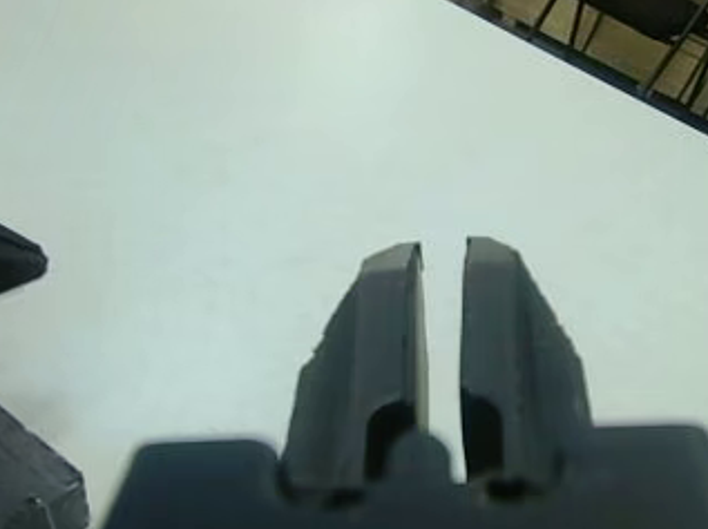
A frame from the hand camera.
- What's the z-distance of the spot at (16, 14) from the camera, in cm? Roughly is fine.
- 43 cm
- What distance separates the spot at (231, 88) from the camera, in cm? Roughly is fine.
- 42 cm
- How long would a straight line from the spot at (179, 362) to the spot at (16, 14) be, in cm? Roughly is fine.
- 29 cm
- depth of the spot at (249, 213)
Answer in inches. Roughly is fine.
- 13 in
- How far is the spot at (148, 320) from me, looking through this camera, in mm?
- 265 mm
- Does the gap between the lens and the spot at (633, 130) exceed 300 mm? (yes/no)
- Yes
